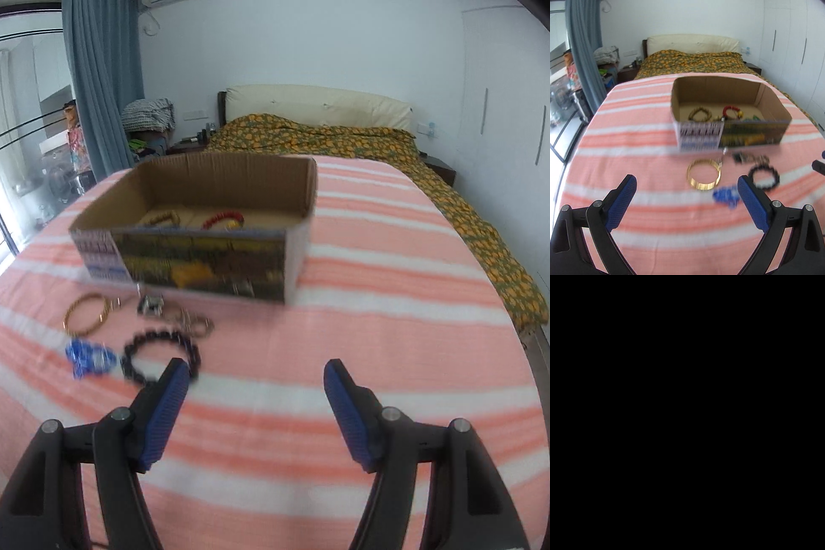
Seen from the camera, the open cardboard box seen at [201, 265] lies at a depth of 0.240 m.
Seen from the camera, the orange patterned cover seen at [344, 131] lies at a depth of 1.877 m.
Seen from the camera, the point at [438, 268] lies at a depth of 0.302 m.
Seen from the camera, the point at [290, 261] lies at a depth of 0.227 m.
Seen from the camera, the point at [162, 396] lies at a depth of 0.078 m.
